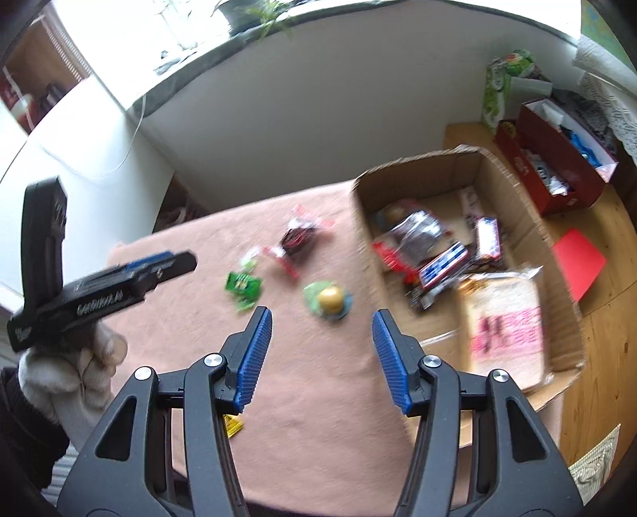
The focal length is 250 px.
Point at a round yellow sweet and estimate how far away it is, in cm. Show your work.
Pixel: (330, 298)
Endpoints: (327, 287), (338, 313)
Size in the image = √((338 − 327)² + (313 − 287)²) = 28 px
Actual size ≈ 2.9 cm
Depth = focal length × actual size ÷ size in the image = 250 × 2.9 ÷ 28 = 25.9 cm
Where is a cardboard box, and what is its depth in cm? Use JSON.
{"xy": [432, 178], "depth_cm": 25.5}
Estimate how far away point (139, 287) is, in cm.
12.0
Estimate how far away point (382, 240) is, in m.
0.24
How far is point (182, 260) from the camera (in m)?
0.18
